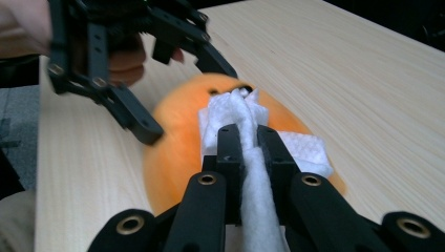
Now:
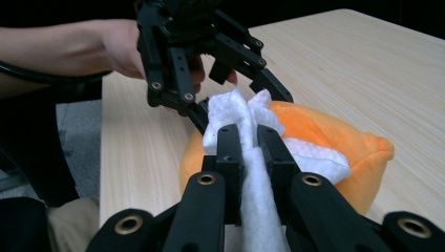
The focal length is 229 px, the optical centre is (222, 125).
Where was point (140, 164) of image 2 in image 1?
[84, 158]
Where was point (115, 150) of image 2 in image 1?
[56, 144]
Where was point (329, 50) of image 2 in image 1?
[282, 35]
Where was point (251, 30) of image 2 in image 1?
[207, 12]
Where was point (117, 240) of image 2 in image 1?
on the gripper
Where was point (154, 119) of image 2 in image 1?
[101, 108]
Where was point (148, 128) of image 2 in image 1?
[94, 119]
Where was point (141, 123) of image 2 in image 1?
[85, 113]
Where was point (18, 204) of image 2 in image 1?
out of view
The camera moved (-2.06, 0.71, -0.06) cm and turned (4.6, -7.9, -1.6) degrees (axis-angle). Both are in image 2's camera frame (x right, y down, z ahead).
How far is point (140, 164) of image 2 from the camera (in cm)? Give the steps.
Match in image 1: (84, 158)
Lens distortion: small
Without the rotation = (84, 158) rotated by (-4.6, 7.9, 1.6) degrees = (121, 171)
Parallax in x = 121 − 140 = -19 px
Pixels from centre = 121 − 222 = -101 px
Depth = (focal length × move right − pixels from centre × move ahead) ÷ parallax = (229 × (-2.06) − (-101) × (-0.06)) ÷ (-19) = (-471.74 − 6.06) ÷ (-19) = -477.8 ÷ (-19) = 25.1 cm
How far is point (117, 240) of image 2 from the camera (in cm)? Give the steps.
Match in image 1: it moves with the camera, so can't triangulate
Estimated depth ≈ 5.0 cm
